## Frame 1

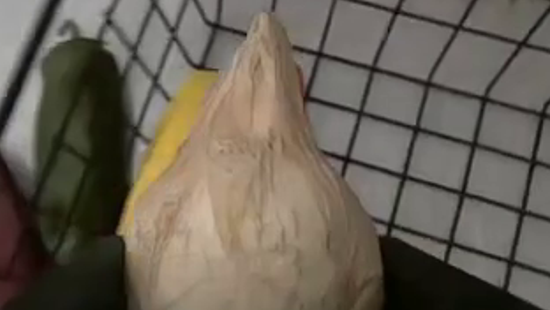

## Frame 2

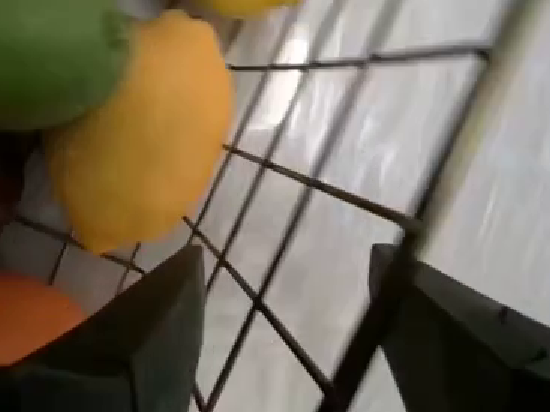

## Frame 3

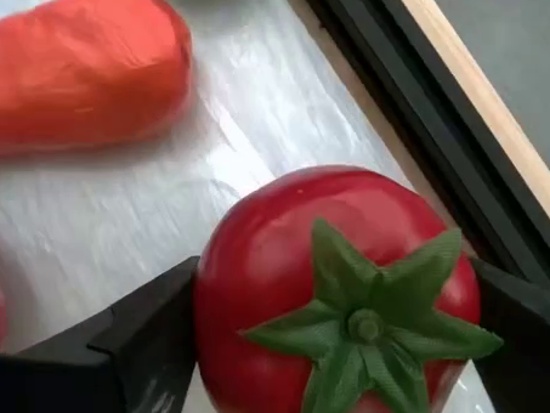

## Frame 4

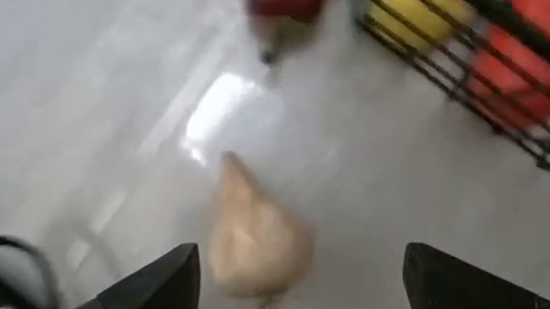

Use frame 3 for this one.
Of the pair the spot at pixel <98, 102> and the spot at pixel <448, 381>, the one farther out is the spot at pixel <98, 102>.
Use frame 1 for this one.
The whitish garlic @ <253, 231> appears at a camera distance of 8.6 cm.
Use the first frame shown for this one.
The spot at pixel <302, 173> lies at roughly 9.3 cm from the camera.
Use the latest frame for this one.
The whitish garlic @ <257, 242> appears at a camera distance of 18.8 cm.
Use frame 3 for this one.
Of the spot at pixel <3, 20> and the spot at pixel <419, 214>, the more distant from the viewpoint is the spot at pixel <3, 20>.
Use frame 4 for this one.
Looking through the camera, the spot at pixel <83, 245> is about 21.4 cm away.
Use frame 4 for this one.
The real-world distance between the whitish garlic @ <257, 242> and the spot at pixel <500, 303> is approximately 12.7 cm.
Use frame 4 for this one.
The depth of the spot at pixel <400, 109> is 22.8 cm.
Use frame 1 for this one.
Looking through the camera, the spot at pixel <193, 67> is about 30.4 cm away.
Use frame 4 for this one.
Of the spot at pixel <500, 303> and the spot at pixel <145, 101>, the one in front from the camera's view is the spot at pixel <500, 303>.
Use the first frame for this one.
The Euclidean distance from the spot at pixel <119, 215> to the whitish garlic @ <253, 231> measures 19.2 cm.
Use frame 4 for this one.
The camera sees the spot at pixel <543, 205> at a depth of 22.9 cm.
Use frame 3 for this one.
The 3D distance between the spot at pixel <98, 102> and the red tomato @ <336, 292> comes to 9.8 cm.
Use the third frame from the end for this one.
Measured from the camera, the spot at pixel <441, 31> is 21.5 cm away.
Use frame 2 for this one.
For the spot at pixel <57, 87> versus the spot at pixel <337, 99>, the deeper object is the spot at pixel <337, 99>.
